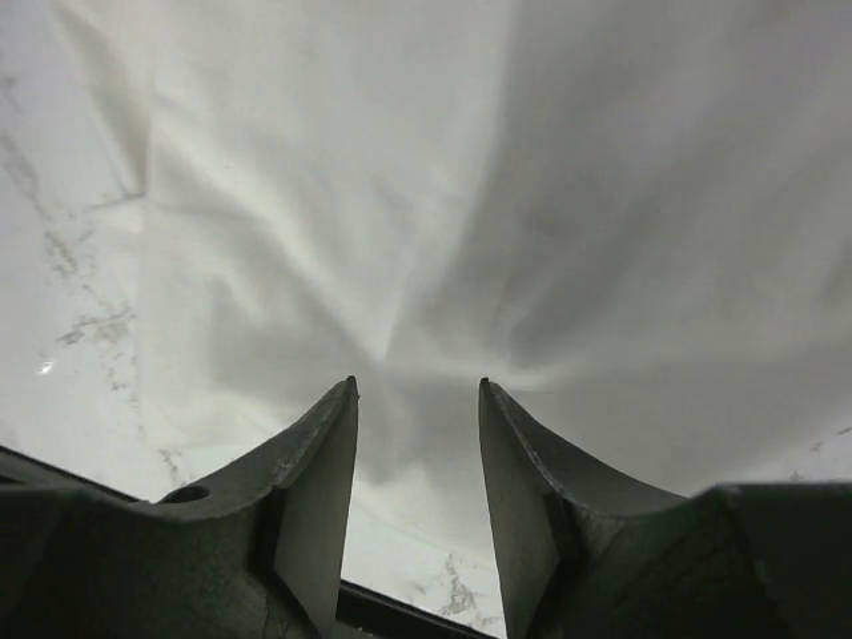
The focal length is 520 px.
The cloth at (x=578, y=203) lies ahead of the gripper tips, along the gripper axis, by 0.040 m.
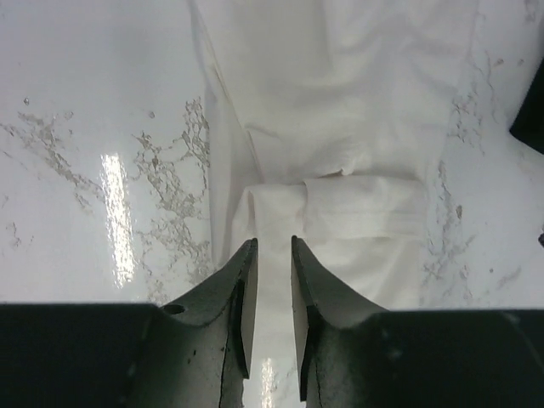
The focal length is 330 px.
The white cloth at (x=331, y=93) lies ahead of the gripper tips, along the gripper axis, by 0.166 m.
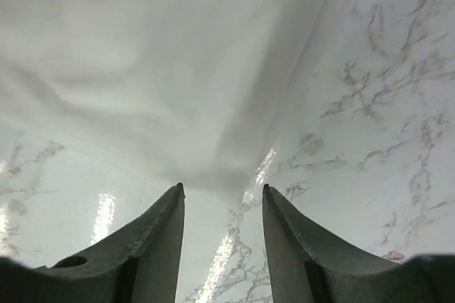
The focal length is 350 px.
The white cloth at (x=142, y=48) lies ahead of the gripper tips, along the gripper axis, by 0.069 m.
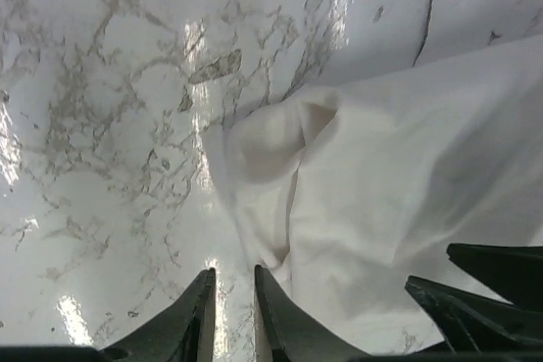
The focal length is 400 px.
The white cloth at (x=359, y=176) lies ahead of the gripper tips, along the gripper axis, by 0.082 m.
